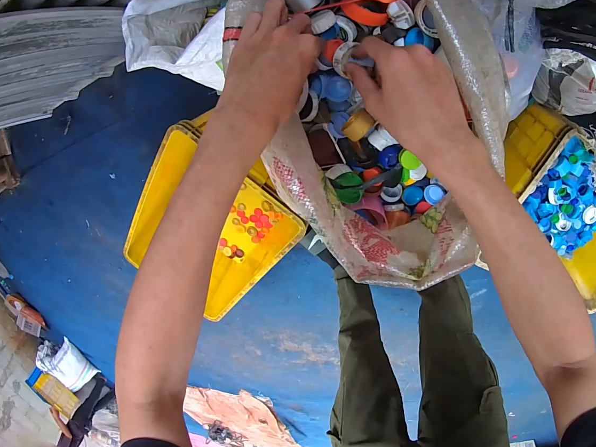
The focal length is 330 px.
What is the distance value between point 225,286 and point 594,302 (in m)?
1.389

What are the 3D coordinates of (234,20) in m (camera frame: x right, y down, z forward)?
(-0.071, -0.198, 0.276)

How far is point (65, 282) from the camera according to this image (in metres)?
2.066

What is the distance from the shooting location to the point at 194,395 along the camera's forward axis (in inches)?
102.24

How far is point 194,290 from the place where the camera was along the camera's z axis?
25.3 cm

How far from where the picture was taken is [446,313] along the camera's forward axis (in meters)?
0.551

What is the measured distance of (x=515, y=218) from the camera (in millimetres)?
232

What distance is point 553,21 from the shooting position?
1.096ft

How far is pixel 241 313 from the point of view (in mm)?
1634

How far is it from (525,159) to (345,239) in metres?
0.586

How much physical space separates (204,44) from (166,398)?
0.409m

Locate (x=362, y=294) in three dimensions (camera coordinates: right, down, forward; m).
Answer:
(0.193, 0.219, 0.976)

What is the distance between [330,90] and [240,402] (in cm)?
266.8

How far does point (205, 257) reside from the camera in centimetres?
25.7

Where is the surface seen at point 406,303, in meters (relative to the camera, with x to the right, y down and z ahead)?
(0.452, 0.344, 1.310)

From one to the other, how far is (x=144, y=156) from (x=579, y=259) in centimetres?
171.3

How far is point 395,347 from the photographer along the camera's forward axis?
157.0cm

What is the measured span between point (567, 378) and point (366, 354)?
1.815 ft
